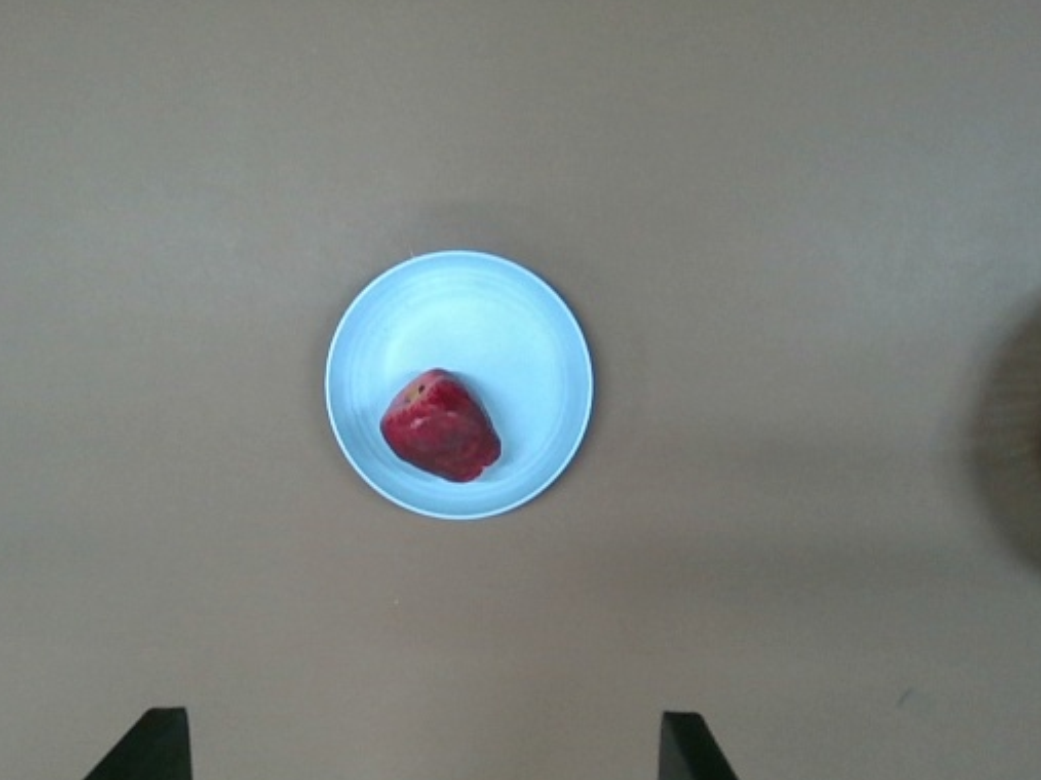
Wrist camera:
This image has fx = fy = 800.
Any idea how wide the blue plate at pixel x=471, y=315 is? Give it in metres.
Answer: Approximately 0.199 m.
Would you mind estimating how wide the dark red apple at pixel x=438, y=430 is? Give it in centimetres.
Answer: Looks like 8.3 cm.
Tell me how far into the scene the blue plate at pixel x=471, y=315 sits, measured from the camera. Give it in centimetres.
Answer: That's 59.9 cm.
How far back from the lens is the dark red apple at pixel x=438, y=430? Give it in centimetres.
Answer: 55.3 cm or so.
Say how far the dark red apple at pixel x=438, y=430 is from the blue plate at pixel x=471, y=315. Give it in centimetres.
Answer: ~10.2 cm
